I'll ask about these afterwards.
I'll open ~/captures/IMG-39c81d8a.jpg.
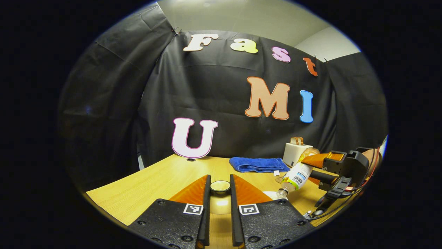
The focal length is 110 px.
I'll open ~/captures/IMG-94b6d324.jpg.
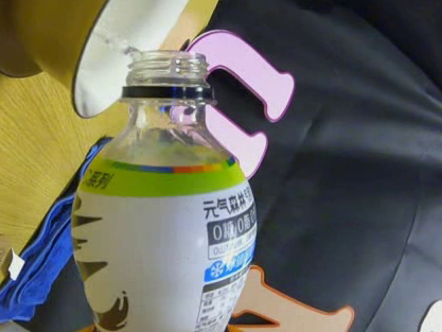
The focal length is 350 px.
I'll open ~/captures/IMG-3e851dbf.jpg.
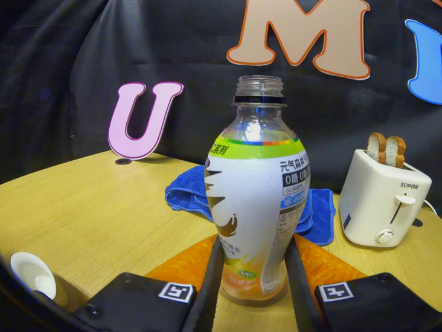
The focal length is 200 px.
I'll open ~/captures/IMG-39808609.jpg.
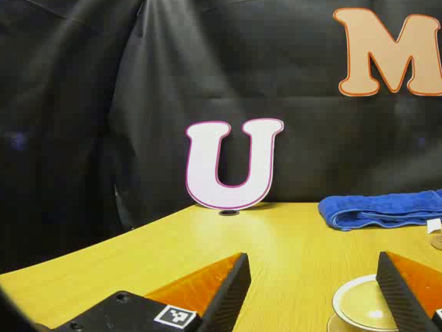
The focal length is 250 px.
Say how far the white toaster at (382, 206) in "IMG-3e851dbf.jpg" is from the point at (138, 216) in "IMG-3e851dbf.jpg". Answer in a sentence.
Going straight from the white toaster at (382, 206) in "IMG-3e851dbf.jpg" to the point at (138, 216) in "IMG-3e851dbf.jpg" covers 418 mm.
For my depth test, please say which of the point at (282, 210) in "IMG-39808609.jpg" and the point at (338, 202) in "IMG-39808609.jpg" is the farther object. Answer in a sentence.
Of the point at (282, 210) in "IMG-39808609.jpg" and the point at (338, 202) in "IMG-39808609.jpg", the one farther from the camera is the point at (282, 210) in "IMG-39808609.jpg".
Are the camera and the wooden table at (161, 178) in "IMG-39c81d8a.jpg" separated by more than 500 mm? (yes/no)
no
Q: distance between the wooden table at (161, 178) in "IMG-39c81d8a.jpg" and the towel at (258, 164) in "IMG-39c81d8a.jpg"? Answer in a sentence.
Going straight from the wooden table at (161, 178) in "IMG-39c81d8a.jpg" to the towel at (258, 164) in "IMG-39c81d8a.jpg" covers 438 mm.
